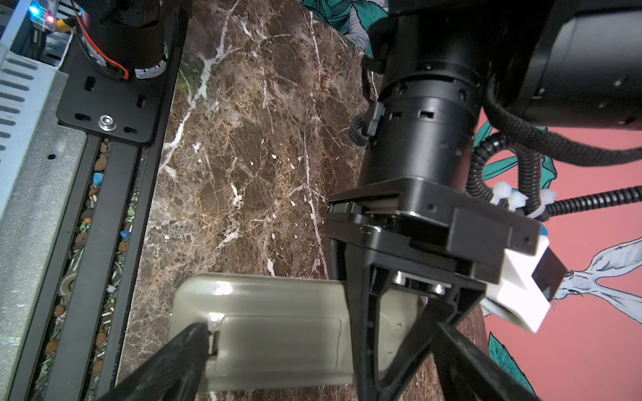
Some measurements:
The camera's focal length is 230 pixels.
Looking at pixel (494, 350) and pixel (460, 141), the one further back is pixel (494, 350).
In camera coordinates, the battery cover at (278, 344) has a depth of 103 millimetres.
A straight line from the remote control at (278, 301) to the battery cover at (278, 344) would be 17 millimetres long.
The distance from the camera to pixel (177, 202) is 246 millimetres.
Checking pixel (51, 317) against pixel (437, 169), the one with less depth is pixel (437, 169).
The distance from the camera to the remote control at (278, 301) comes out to 105 millimetres.
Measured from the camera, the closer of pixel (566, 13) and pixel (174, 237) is pixel (566, 13).
